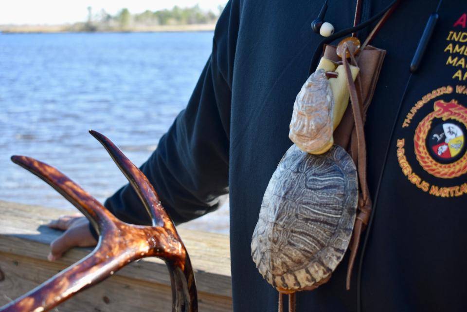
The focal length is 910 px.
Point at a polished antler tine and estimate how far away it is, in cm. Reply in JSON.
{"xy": [67, 190], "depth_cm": 77.4}
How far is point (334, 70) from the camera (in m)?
0.936
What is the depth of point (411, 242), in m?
0.874
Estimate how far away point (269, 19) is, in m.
1.106
